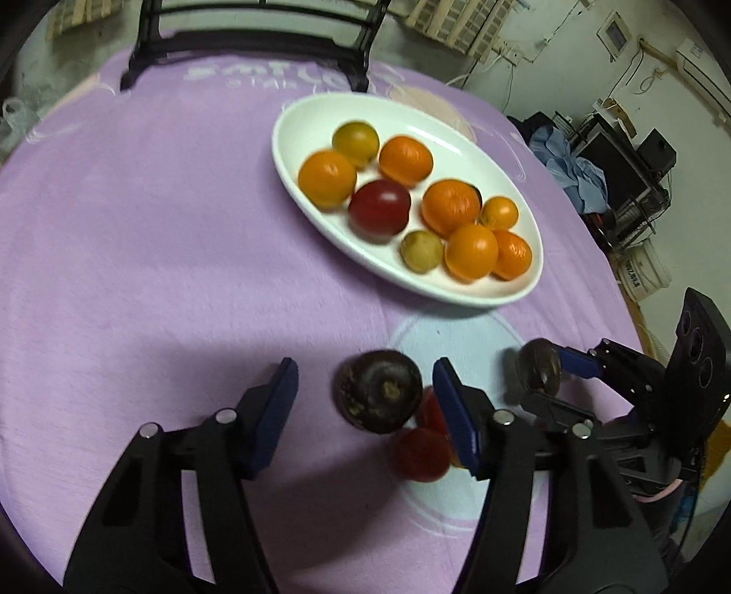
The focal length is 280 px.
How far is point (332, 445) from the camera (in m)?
0.117
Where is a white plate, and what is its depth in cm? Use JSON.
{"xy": [305, 126], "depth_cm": 20.1}
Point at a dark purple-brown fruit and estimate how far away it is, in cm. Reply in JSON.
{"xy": [377, 388], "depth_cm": 12.2}
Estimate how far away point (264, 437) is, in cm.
7.2
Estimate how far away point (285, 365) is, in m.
0.106
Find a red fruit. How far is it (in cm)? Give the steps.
Position in the image: (379, 207)
Edges: (349, 203), (409, 212)
Size in pixels = sqrt((409 - 349)^2 + (212 - 203)^2) = 61 px
Physical size: about 3.5 cm
Distance = focal length * physical size / size in pixels = 280 * 3.5 / 61 = 16.1 cm
